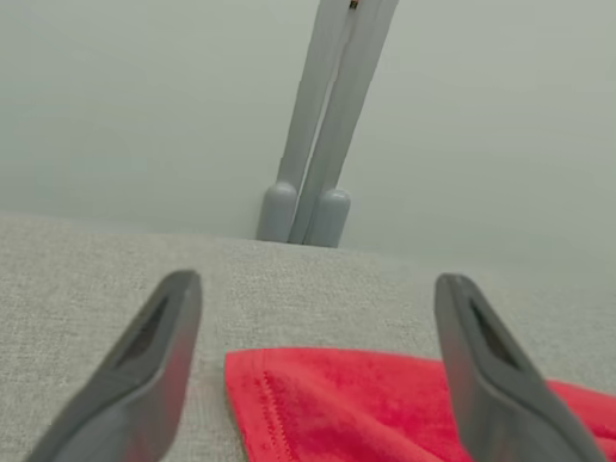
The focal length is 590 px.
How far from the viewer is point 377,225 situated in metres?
0.77

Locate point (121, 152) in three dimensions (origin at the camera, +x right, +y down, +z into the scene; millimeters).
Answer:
(-204, -87, 637)

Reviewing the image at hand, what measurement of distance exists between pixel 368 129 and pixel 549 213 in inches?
11.97

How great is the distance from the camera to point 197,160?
663 millimetres

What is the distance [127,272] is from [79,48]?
1.127 feet

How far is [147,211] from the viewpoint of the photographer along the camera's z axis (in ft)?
2.25

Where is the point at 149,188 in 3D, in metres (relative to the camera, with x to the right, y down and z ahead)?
(-0.182, -0.051, 0.670)

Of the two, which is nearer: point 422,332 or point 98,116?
point 422,332

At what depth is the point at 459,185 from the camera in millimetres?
749

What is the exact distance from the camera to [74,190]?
25.70 inches

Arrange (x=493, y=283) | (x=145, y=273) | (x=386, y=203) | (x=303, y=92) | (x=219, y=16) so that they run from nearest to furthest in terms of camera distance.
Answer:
1. (x=145, y=273)
2. (x=493, y=283)
3. (x=219, y=16)
4. (x=303, y=92)
5. (x=386, y=203)

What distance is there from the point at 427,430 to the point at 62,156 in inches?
20.64

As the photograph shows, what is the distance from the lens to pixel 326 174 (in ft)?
2.32

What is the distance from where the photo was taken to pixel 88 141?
62.4cm

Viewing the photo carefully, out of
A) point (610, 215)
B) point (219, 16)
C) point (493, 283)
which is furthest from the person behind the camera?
point (610, 215)

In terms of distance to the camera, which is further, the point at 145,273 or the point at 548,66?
the point at 548,66

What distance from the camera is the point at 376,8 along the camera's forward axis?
601mm

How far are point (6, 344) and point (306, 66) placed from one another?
45.4cm

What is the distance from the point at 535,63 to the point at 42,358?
24.08 inches

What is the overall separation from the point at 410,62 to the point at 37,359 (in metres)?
0.51

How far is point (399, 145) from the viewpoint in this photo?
27.52 inches

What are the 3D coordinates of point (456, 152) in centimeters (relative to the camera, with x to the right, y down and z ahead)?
(18.2, -9.7, 71.8)

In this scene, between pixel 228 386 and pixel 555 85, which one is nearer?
pixel 228 386
